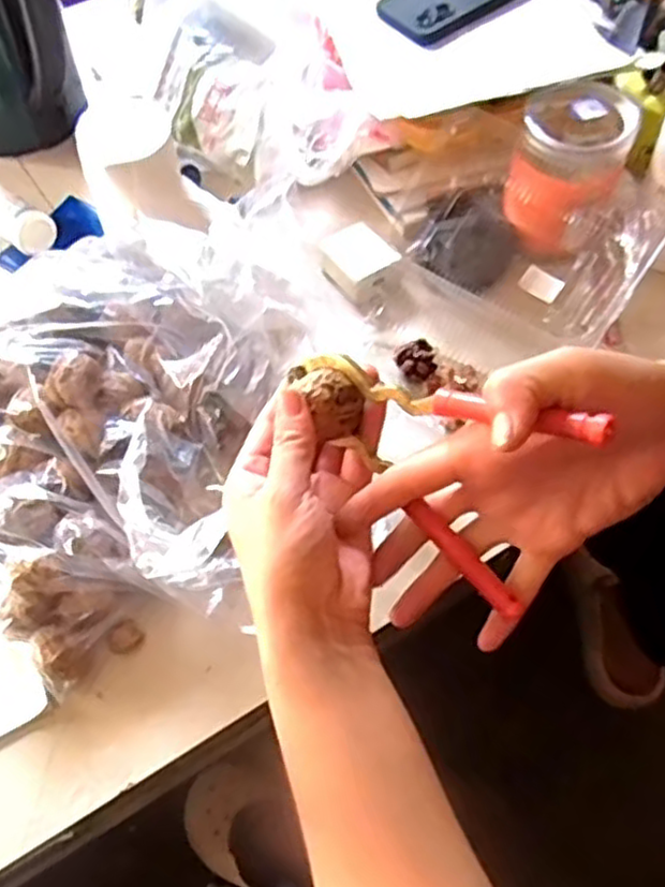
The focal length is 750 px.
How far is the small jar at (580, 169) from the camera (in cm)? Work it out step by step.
Edge pixels: (596, 82), (538, 255)
True size ≈ 14.5 cm
Size in the image = √((596 − 538)² + (255 − 82)²) = 182 px
Depth = focal length × true size ÷ size in the image = 750 × 14.5 ÷ 182 = 59.8 cm
